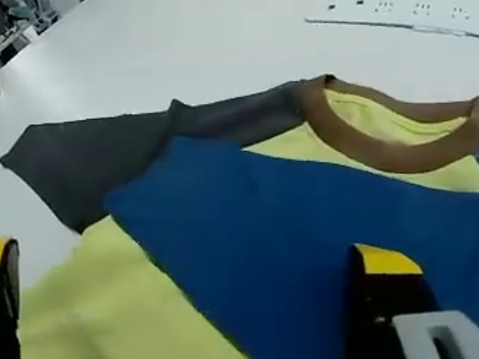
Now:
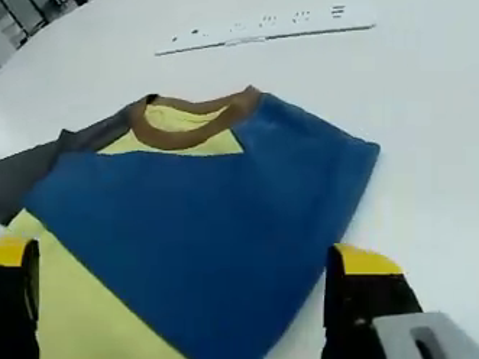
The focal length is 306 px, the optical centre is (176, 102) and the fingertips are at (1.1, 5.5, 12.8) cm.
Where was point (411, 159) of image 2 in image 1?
out of view
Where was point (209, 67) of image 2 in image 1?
[391, 52]
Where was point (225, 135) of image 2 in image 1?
[467, 163]
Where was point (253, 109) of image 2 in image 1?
out of view
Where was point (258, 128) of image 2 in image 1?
out of view
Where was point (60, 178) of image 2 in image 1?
[179, 178]
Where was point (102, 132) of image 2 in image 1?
[248, 116]
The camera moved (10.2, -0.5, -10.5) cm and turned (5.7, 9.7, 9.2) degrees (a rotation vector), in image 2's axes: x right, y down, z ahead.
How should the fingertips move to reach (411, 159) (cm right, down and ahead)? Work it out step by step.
Match in image 1: out of view, so can't triangulate
Depth ≈ 13.9 cm
Right of the camera ≈ 13.8 cm
Down from the camera ≈ 3.4 cm
From the fingertips = (right, down, depth) - fingertips = (13.8, 3.4, 13.9) - (1.1, 5.5, 12.8) = (12.7, -2.1, 1.1) cm
Is that point where the fingertips would close? no
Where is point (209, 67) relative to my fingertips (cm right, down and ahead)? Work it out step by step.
Match in image 1: (391, 52)
Lens distortion: too large to triangulate
Depth ≈ 33.9 cm
Right of the camera = (x - centre x) * depth / focal length = (209 - 176) * 33.9 / 306 = 3.7 cm
Down from the camera = (y - centre y) * depth / focal length = (67 - 102) * 33.9 / 306 = -3.9 cm
From the fingertips = (right, down, depth) - fingertips = (3.7, -3.9, 33.9) - (1.1, 5.5, 12.8) = (2.6, -9.4, 21.1) cm
Is that point where the fingertips would close? no
